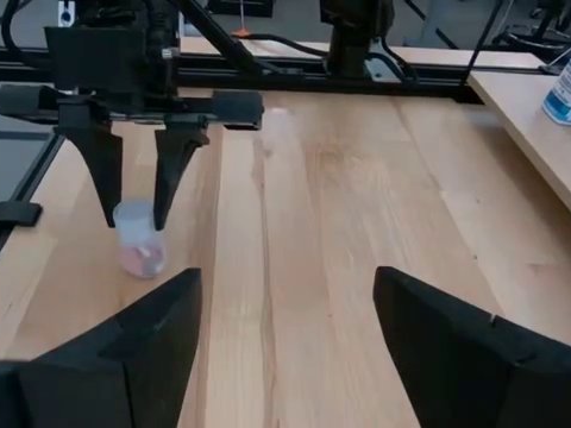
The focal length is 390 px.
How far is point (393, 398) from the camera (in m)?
0.255
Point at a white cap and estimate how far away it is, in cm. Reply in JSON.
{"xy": [133, 212], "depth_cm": 28.4}
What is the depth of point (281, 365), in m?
0.268
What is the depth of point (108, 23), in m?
0.235
